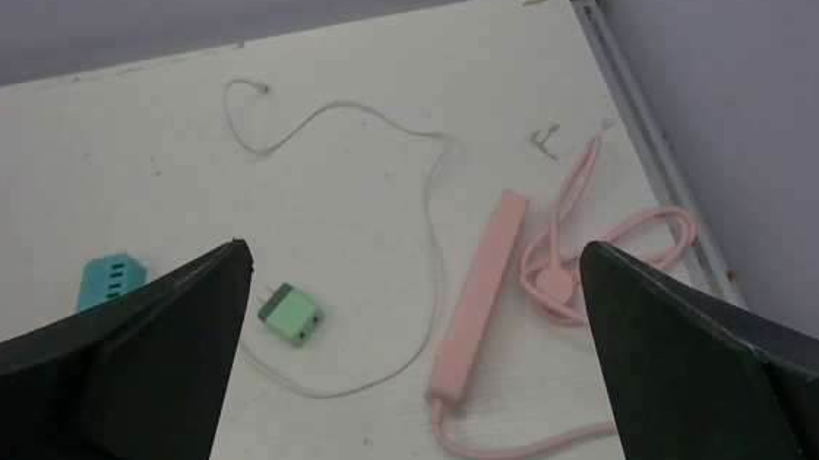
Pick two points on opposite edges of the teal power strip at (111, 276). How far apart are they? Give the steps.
Actual size ~ 5.9 cm
Edges: (80, 288), (140, 266)
Apparent size = sqrt((140 - 80)**2 + (288 - 266)**2) = 64 px
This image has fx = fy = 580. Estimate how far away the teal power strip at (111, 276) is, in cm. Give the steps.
Depth = focal length * actual size / apparent size = 580 * 5.9 / 64 = 53.5 cm
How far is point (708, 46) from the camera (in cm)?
54.3
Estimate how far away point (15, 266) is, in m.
0.61
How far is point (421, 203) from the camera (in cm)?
59.8
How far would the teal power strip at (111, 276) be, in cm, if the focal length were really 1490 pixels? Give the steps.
Depth = focal length * actual size / apparent size = 1490 * 5.9 / 64 = 137.4 cm
